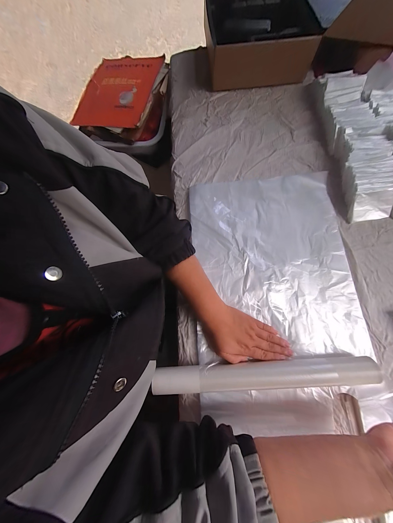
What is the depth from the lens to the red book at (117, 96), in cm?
57.2
